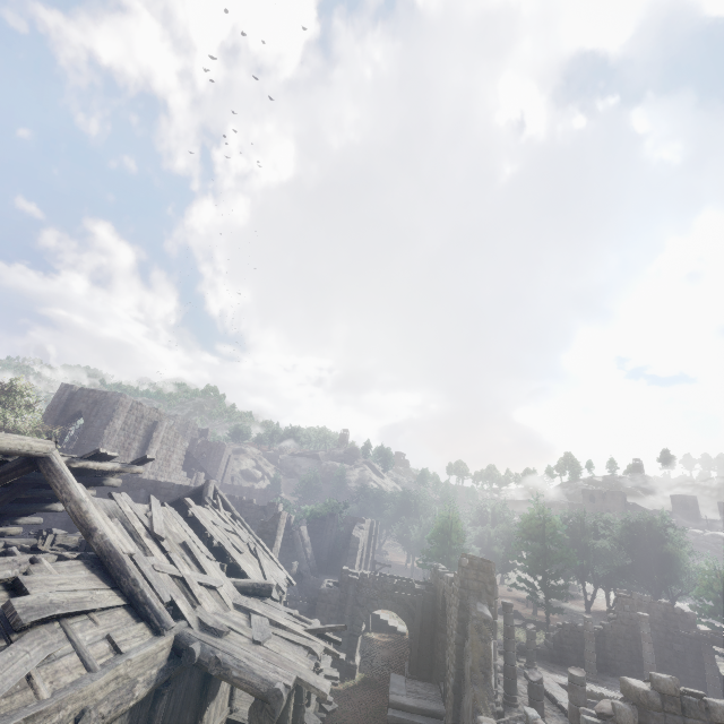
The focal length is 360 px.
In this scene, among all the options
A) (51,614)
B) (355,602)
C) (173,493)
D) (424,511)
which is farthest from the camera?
(424,511)

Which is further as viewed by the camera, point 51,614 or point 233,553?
point 233,553

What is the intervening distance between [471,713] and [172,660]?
31.4ft

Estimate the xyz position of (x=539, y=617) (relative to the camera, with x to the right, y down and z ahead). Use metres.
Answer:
(21.18, 30.52, 43.31)

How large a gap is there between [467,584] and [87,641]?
1244cm

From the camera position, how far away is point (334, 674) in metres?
14.6

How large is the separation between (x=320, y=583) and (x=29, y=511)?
2046cm

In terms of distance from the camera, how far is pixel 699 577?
97.1 feet

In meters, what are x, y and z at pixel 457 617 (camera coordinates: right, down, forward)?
(3.61, 9.64, 13.68)

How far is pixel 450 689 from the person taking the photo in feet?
42.7

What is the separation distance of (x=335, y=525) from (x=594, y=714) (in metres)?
34.7

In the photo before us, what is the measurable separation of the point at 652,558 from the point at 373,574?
39.5m

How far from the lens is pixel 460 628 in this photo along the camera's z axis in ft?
44.2

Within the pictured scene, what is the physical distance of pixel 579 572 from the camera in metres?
50.4

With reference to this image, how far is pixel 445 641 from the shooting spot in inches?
712

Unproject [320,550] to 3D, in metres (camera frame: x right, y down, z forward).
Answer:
(-4.57, 20.83, 40.03)

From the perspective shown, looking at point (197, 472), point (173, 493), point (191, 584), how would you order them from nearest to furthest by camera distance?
point (191, 584), point (173, 493), point (197, 472)

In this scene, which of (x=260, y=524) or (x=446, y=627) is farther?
(x=260, y=524)

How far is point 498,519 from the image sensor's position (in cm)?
5850

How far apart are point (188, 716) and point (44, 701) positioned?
515 centimetres

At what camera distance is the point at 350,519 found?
4116 centimetres

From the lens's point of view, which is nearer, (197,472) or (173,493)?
(173,493)

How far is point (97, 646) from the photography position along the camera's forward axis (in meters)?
5.99
